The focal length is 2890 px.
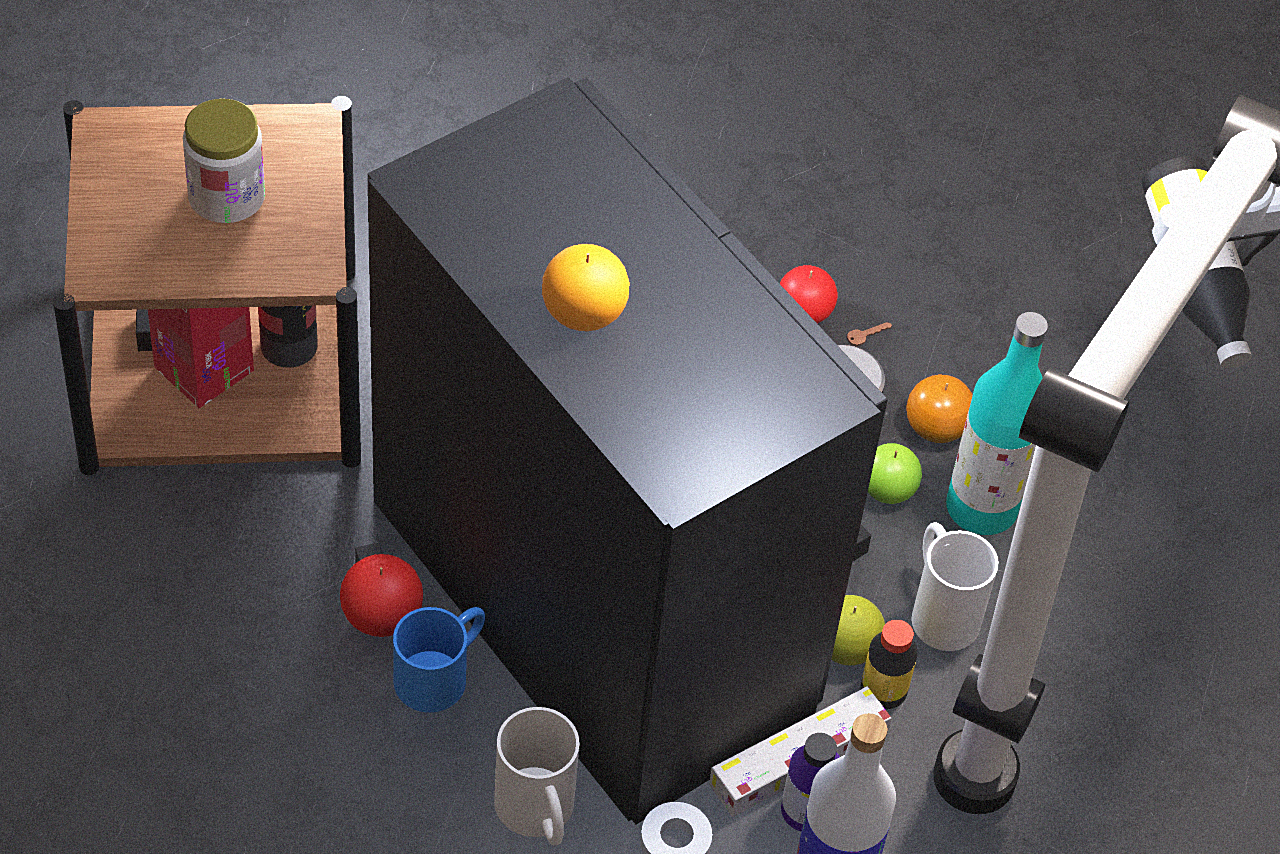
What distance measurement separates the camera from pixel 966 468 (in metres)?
2.920

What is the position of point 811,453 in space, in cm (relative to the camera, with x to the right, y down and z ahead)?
(14.3, 2.2, 241.8)

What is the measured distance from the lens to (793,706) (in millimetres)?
2790

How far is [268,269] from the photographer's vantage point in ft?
9.146

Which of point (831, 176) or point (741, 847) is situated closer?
point (741, 847)

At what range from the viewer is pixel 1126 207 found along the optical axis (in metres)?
3.267

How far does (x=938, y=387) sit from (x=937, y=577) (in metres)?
0.273

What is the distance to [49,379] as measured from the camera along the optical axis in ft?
9.932

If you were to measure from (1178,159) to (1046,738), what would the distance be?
57.9cm

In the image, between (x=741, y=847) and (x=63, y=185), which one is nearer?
(x=741, y=847)

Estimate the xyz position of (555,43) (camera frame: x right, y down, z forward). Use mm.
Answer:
(-98, -446, 3364)

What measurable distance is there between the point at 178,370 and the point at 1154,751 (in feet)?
3.479

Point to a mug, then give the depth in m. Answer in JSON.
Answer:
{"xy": [536, 773], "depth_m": 2.778}

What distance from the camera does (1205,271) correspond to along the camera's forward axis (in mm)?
2417

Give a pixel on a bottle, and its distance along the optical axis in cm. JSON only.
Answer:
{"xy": [851, 797], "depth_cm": 253.6}

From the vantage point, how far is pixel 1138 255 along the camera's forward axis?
322.5 cm

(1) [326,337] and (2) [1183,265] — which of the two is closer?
(2) [1183,265]

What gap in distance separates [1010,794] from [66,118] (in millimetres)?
1149

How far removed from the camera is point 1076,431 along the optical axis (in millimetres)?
2228
